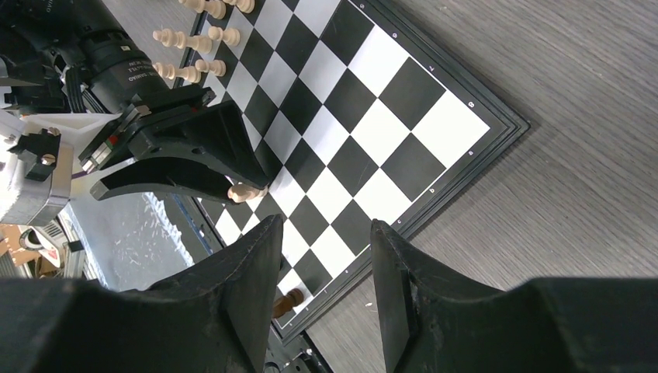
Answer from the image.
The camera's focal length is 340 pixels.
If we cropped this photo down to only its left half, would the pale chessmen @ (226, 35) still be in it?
yes

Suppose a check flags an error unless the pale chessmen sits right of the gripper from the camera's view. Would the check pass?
no

